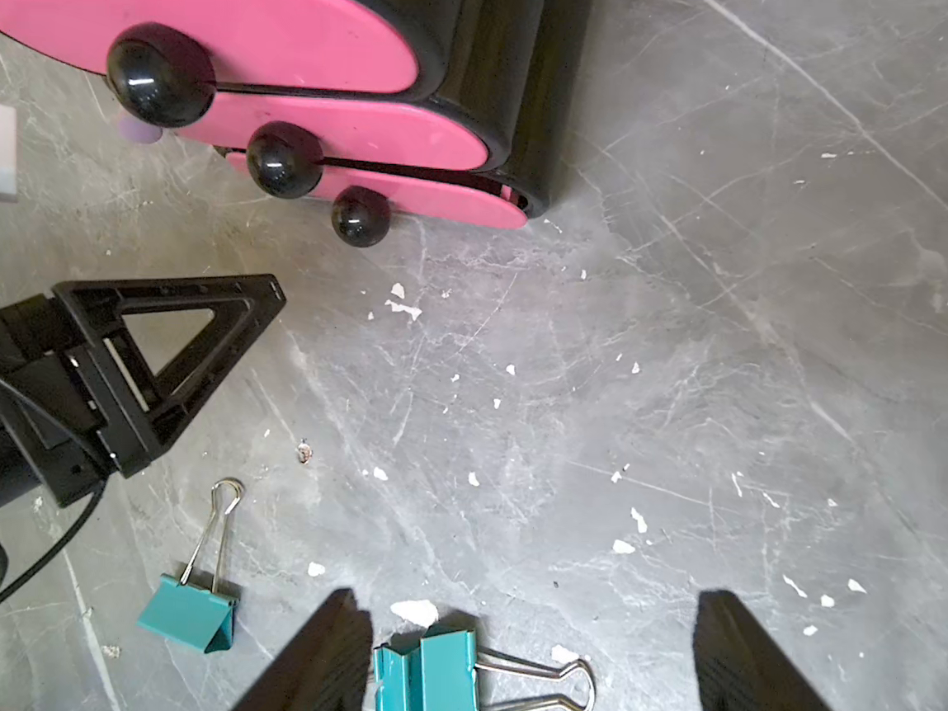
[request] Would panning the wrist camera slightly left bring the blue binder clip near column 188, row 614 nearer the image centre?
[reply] Yes.
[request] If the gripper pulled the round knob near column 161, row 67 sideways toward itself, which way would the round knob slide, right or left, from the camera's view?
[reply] Right.
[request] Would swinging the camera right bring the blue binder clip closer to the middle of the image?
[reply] No.
